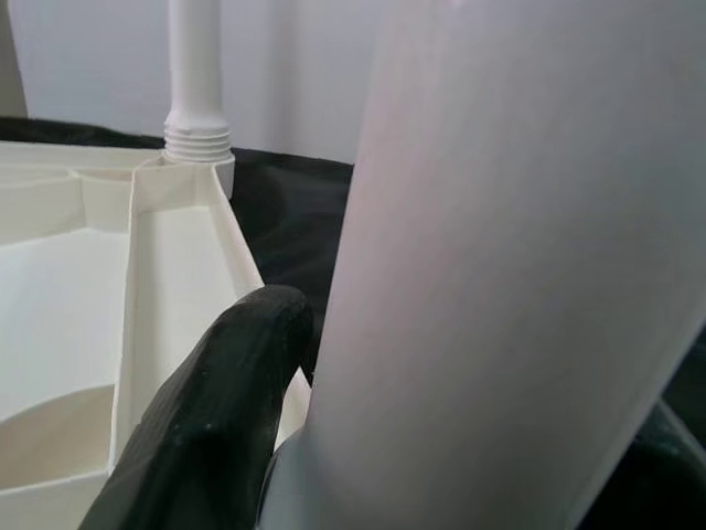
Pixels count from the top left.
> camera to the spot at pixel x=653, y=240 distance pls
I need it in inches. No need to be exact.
Seen from the camera, the spot at pixel x=653, y=240 lies at a depth of 2 inches.
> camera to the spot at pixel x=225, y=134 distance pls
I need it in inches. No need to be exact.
Seen from the camera, the spot at pixel x=225, y=134 lies at a depth of 19 inches.
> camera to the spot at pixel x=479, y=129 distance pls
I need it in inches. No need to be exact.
Seen from the camera, the spot at pixel x=479, y=129 lies at a depth of 2 inches.
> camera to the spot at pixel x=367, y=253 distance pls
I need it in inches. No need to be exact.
Seen from the camera, the spot at pixel x=367, y=253 lies at a depth of 2 inches.
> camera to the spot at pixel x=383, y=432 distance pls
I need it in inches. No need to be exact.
Seen from the camera, the spot at pixel x=383, y=432 lies at a depth of 2 inches.
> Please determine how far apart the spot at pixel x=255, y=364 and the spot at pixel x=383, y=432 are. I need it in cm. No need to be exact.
Taking depth into account, the spot at pixel x=255, y=364 and the spot at pixel x=383, y=432 are 2 centimeters apart.
